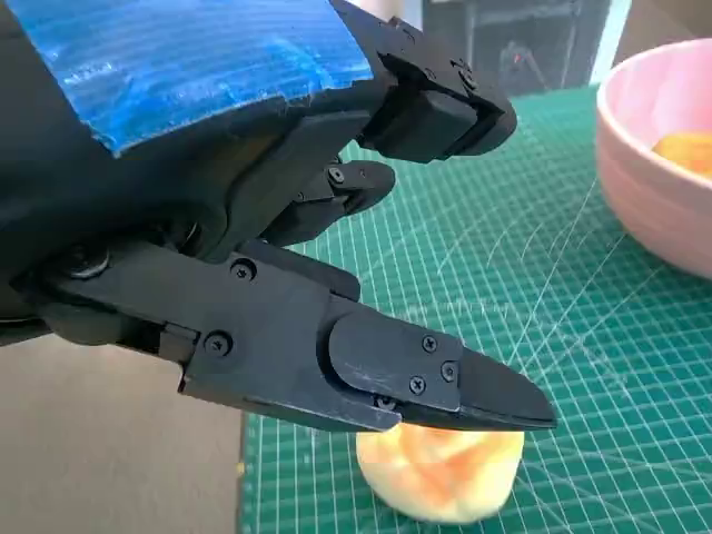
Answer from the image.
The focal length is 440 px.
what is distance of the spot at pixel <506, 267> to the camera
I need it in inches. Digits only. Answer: 11.8
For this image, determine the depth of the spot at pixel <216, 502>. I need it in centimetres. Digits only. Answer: 22.1
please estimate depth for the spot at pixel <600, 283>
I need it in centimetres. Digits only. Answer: 28.2
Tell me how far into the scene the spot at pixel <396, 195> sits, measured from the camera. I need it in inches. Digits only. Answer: 14.4
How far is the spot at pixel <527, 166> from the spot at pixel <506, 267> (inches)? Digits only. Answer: 4.7
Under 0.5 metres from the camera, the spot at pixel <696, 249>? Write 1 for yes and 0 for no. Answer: 1
